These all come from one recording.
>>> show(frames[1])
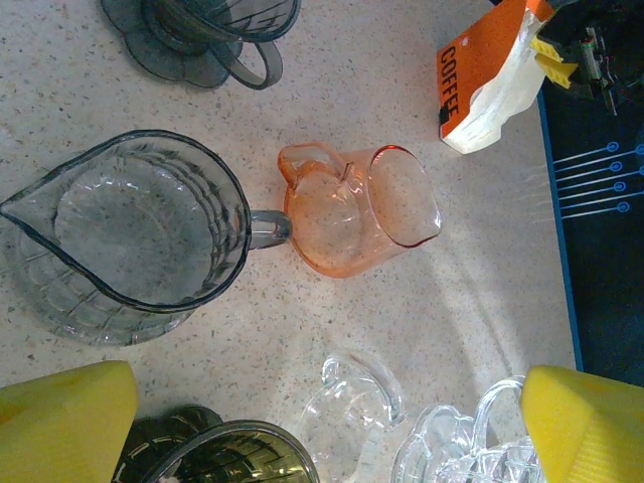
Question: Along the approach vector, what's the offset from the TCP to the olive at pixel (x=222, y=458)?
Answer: About 6.6 cm

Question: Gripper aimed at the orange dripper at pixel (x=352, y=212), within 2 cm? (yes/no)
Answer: No

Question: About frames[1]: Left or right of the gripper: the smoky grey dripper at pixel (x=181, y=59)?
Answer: Left

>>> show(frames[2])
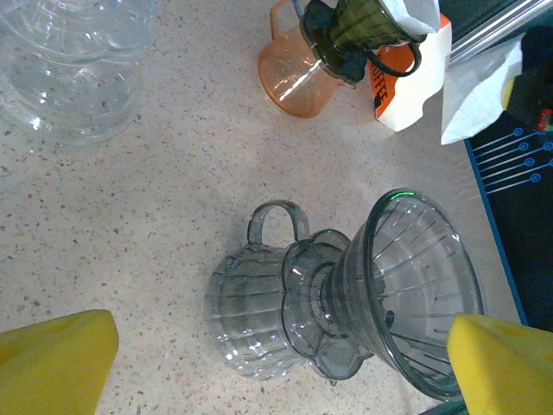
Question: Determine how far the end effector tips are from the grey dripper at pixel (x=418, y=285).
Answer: About 15.0 cm

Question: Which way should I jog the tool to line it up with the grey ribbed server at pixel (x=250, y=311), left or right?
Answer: Left

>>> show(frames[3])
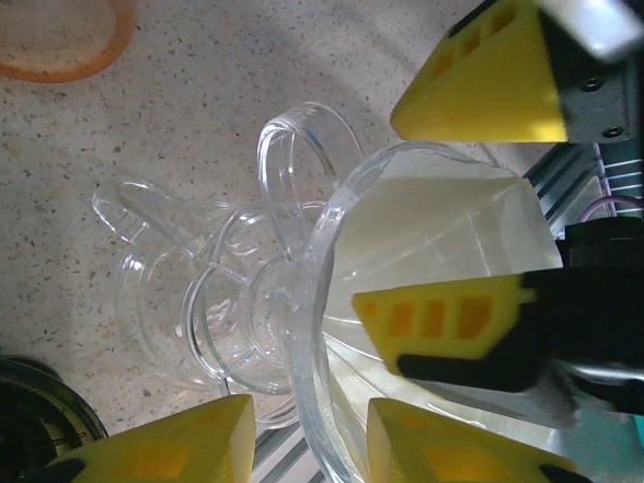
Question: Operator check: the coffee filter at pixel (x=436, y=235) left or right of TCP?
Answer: Right

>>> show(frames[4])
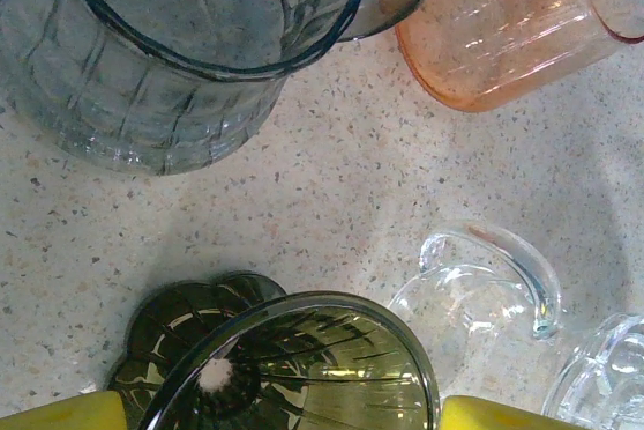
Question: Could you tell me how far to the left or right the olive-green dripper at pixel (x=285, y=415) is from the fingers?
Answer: Right by 0.2 cm

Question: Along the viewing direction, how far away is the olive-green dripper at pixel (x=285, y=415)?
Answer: About 19.0 cm

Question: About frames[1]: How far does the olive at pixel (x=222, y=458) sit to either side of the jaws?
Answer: Left by 5.7 cm

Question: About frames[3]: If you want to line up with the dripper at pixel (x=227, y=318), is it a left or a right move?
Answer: Left

